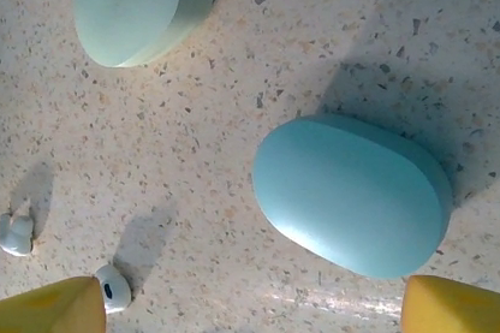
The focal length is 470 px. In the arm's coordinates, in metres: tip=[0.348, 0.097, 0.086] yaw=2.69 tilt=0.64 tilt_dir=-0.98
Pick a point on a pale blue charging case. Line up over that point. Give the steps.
Pale blue charging case: at (352, 190)
Going straight down, the gripper lands at: (347, 222)
Offset right in the picture ≈ 0.002 m
Offset up in the picture ≈ 0.010 m
Picture right, in the arm's axes = (cos(yaw), sin(yaw)) = (cos(2.69), sin(2.69)) = (-0.900, 0.436)
Picture up, in the arm's axes = (-sin(yaw), cos(yaw)) = (-0.436, -0.900)
Move = offset right * picture right + offset up * picture up = 0.002 * (-0.900, 0.436) + 0.010 * (-0.436, -0.900) = (-0.006, -0.008) m
New position = tip + move = (0.348, 0.097) + (-0.006, -0.008) = (0.342, 0.089) m
Length of the move = sqrt((-0.006)^2 + (-0.008)^2) = 0.010 m
Lined up before moving (within 0.02 m)? 0.010 < 0.02, so yes
